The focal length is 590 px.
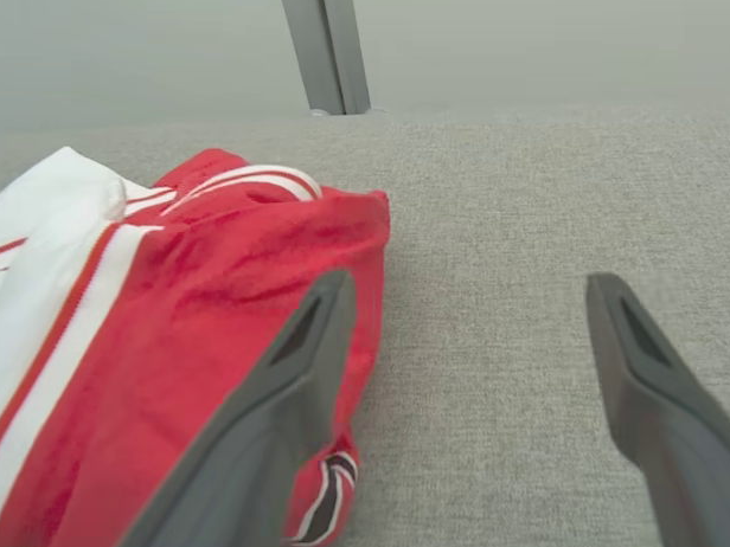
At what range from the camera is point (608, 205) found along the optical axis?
0.263 m

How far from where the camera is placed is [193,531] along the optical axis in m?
0.066

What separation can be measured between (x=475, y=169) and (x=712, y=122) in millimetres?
155

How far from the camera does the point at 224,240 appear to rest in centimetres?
17.5

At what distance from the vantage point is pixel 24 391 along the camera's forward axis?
17.3 cm

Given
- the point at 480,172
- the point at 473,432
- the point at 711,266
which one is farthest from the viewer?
the point at 480,172

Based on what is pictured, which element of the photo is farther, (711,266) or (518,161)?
(518,161)

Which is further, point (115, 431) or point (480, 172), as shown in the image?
point (480, 172)

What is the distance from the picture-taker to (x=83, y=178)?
0.897 ft

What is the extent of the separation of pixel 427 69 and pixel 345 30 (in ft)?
0.326

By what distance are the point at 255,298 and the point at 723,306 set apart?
16.8 centimetres

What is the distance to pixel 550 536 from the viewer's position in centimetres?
15.8

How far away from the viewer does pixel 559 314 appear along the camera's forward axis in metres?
0.215

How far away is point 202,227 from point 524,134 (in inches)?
8.88

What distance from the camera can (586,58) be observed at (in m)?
0.609

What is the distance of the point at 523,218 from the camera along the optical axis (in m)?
0.264

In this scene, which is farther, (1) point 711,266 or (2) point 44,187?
(2) point 44,187

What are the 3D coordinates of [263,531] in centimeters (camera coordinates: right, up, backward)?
(-1.1, -3.0, -7.2)

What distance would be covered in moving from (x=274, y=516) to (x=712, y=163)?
0.962ft

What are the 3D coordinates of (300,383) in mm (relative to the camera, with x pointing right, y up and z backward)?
(-9, -15, -84)

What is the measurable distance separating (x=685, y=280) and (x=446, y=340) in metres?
0.099

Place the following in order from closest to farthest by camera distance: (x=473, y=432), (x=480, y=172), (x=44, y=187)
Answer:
(x=473, y=432)
(x=44, y=187)
(x=480, y=172)

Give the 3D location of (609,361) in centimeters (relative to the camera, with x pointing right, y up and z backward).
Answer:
(3.7, -1.4, -8.7)
